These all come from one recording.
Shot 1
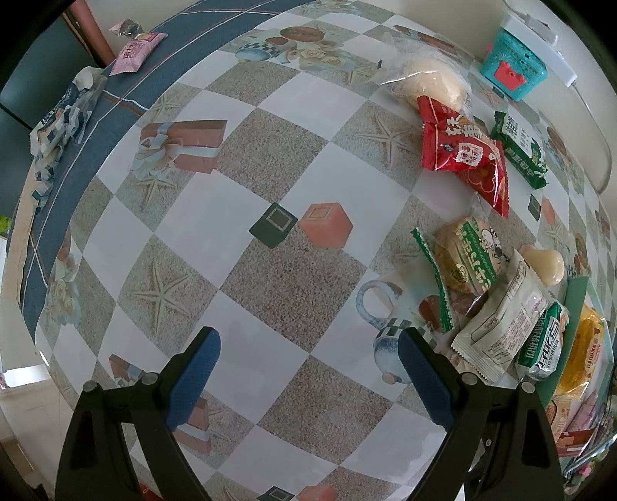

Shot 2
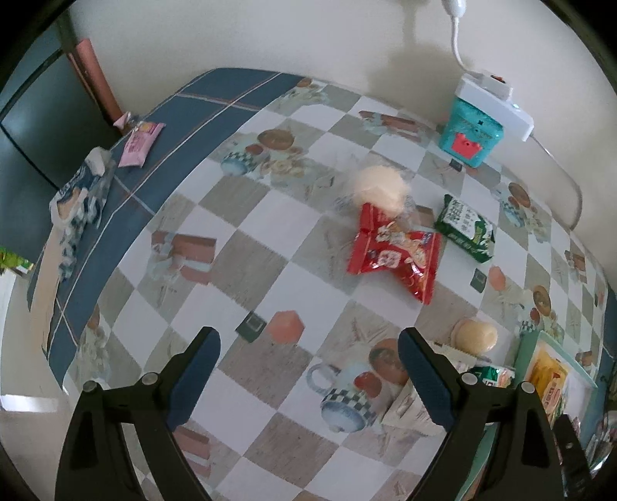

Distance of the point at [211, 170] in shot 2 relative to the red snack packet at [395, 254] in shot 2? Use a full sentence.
Going straight from the red snack packet at [395, 254] in shot 2 to the point at [211, 170] in shot 2 covers 9.4 inches.
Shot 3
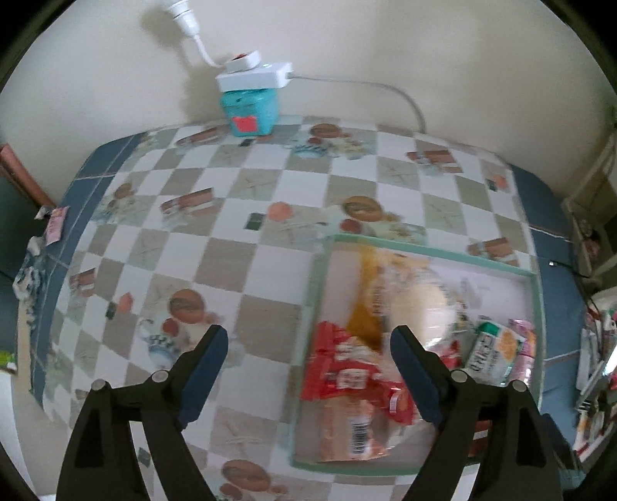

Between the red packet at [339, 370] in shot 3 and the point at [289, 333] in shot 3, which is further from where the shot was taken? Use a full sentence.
Seen from the camera, of the point at [289, 333] in shot 3 and the red packet at [339, 370] in shot 3 the further one is the point at [289, 333] in shot 3.
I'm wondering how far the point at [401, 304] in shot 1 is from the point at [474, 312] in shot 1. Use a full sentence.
From the point at [474, 312] in shot 1 to the point at [401, 304] in shot 1 it is 2.3 inches.
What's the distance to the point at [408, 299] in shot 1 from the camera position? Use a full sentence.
Measured from the camera, the point at [408, 299] in shot 1 is 5.3 inches away.
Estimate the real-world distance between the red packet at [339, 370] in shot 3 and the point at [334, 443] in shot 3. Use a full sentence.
distance from the red packet at [339, 370] in shot 3 to the point at [334, 443] in shot 3 is roughly 3.1 inches
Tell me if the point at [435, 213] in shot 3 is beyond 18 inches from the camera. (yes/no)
No.
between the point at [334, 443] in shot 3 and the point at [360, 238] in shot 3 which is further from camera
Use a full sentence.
Comparing the point at [360, 238] in shot 3 and the point at [334, 443] in shot 3, the more distant object is the point at [360, 238] in shot 3.
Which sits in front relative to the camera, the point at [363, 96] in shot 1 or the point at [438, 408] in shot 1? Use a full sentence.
Of the point at [363, 96] in shot 1 and the point at [438, 408] in shot 1, the lower depth value goes to the point at [438, 408] in shot 1.
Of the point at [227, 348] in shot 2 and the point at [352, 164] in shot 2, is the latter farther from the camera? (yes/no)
Yes.
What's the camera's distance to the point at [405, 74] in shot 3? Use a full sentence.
The z-distance from the camera to the point at [405, 74] in shot 3 is 10.3 inches.
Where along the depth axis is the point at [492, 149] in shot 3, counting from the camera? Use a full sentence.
Measured from the camera, the point at [492, 149] in shot 3 is 12.9 inches away.
